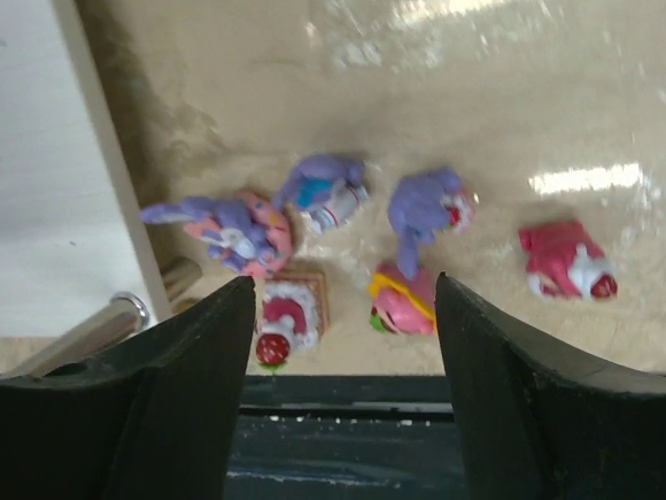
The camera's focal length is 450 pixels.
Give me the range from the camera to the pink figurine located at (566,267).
The camera is 22.5 cm from the pink figurine located at (566,267).
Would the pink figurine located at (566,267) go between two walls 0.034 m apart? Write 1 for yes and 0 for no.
0
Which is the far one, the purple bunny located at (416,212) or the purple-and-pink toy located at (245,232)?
Looks like the purple-and-pink toy.
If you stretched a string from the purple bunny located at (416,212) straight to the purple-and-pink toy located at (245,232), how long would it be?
It's about 11.5 cm.
